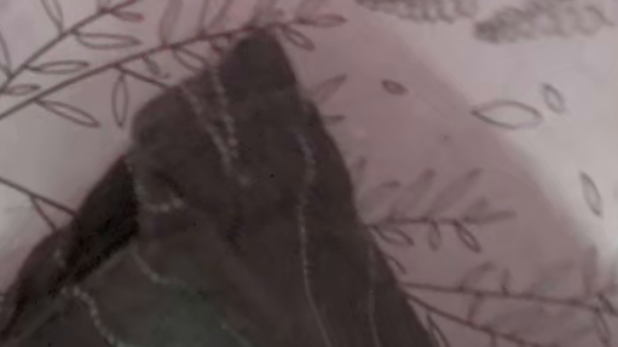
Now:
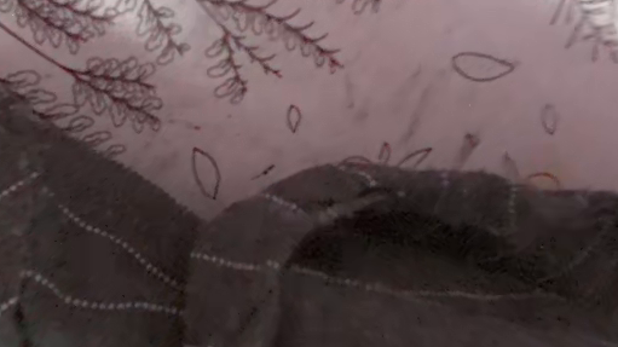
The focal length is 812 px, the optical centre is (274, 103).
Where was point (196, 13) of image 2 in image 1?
out of view
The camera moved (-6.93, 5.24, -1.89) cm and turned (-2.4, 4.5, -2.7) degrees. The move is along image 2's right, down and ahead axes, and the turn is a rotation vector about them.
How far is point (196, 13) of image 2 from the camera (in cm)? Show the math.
Match in image 1: out of view, so can't triangulate
Depth ≈ 12.7 cm
